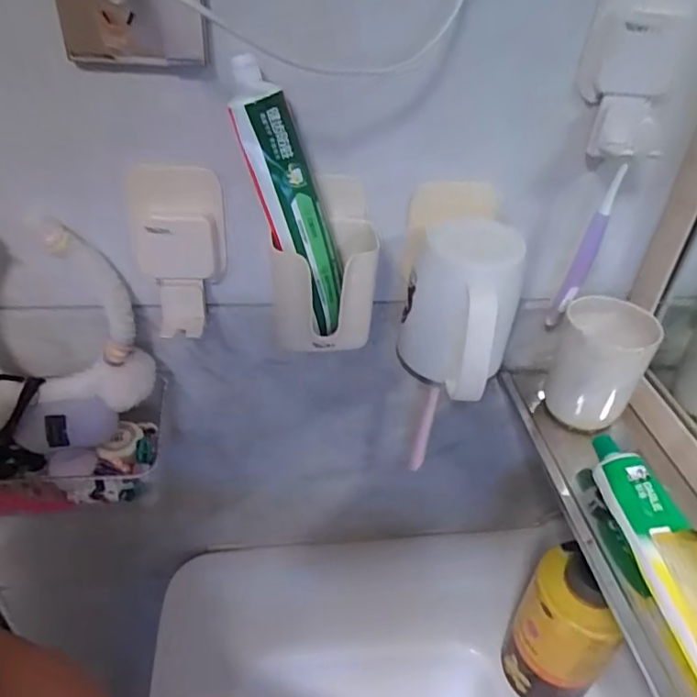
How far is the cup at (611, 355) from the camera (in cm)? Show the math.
Endpoints: (626, 300), (564, 425)
Actual span ≈ 12.0 cm
Apparent span = √((626 - 564)² + (425 - 300)²) = 140 px
Focal length ≈ 580 px
Depth = focal length · actual span / apparent span = 580 · 12.0 / 140 = 49.7 cm
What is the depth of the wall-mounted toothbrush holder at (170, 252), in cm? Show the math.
Endpoints: (175, 165), (187, 337)
Actual span ≈ 12.8 cm
Apparent span = √((187 - 175)² + (337 - 165)²) = 172 px
Depth = focal length · actual span / apparent span = 580 · 12.8 / 172 = 43.2 cm
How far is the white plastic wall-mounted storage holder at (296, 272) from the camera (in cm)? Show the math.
Endpoints: (323, 174), (323, 351)
Actual span ≈ 13.5 cm
Apparent span = 351 - 174 = 177 px
Depth = focal length · actual span / apparent span = 580 · 13.5 / 177 = 44.2 cm
